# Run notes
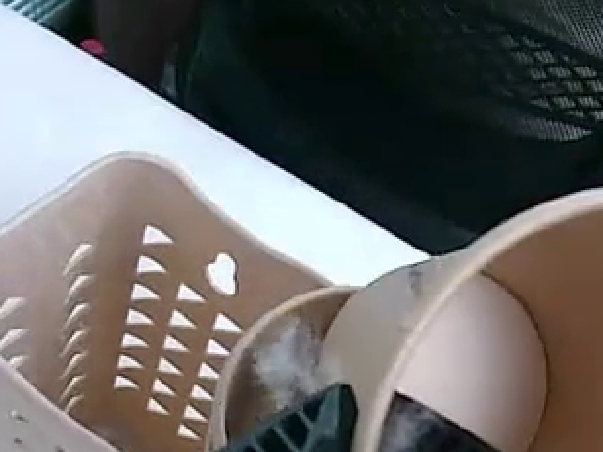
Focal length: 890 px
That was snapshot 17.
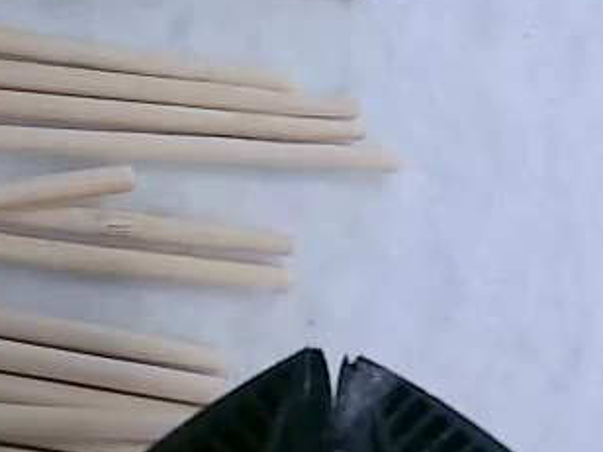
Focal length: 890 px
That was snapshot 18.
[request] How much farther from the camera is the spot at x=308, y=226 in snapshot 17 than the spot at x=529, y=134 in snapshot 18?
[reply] 27.6 cm
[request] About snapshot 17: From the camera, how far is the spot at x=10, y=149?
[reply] 48.1 cm
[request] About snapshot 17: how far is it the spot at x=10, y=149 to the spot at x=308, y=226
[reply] 16.2 cm
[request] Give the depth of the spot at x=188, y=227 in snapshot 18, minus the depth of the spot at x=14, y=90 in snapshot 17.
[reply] -30.4 cm
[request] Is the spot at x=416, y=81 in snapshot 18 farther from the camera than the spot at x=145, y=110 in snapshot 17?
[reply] nope
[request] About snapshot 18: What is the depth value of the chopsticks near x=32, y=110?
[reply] 20.5 cm
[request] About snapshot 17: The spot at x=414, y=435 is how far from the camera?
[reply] 11.8 cm
